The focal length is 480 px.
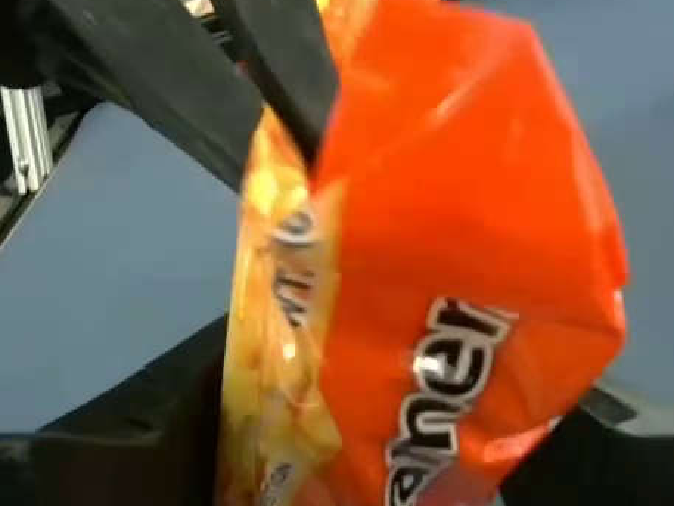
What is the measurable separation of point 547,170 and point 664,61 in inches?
9.12

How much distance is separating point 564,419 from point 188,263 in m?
0.203

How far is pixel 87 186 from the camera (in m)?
0.327

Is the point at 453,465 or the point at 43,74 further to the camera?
the point at 43,74

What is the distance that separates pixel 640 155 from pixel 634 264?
0.188ft

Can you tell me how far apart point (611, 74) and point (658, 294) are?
130 mm

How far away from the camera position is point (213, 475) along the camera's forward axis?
77mm

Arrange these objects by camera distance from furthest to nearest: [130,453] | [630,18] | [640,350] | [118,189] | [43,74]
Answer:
[118,189] > [630,18] > [640,350] > [43,74] > [130,453]

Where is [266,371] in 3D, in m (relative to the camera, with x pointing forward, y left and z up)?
(0.069, 0.010, -0.017)

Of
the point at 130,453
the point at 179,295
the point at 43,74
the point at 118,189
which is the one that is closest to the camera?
the point at 130,453

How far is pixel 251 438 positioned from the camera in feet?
0.240

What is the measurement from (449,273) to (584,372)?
0.023 m

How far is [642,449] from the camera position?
5.4cm

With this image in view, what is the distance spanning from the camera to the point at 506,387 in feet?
0.215

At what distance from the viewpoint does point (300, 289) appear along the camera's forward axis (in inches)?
2.46

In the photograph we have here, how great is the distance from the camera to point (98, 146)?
36.2 centimetres

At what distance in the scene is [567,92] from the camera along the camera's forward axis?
0.238 metres

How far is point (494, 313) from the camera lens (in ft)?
0.201

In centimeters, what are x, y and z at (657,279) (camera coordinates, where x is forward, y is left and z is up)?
(16.3, -10.6, -0.9)

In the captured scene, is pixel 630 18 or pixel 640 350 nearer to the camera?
pixel 640 350

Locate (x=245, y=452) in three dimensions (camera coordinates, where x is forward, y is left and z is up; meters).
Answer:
(0.074, 0.014, -0.031)
